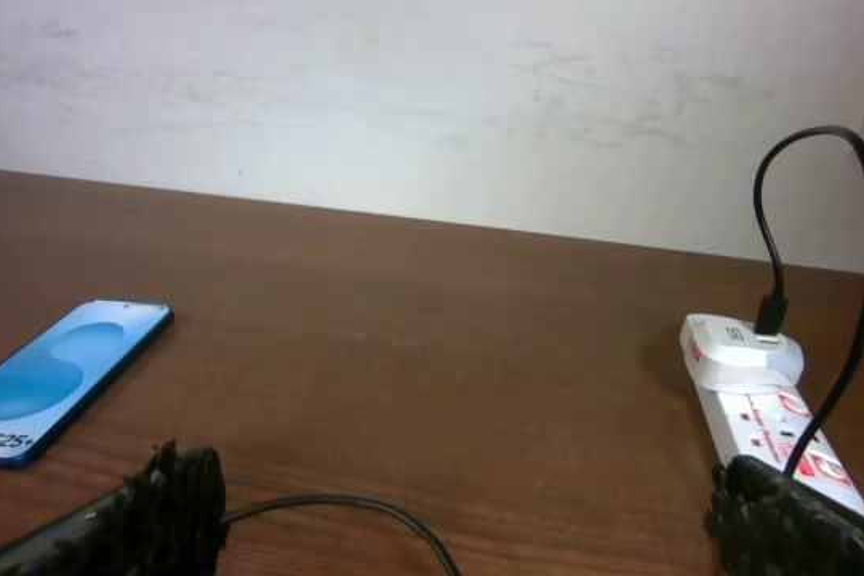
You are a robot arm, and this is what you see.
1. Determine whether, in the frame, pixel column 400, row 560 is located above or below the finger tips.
Below.
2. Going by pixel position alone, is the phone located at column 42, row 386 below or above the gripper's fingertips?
Above.
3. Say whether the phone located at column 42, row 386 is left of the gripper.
Yes.
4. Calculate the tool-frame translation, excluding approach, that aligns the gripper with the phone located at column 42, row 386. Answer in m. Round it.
0.28 left; 0.12 down
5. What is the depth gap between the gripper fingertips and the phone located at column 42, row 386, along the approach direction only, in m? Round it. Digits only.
0.20
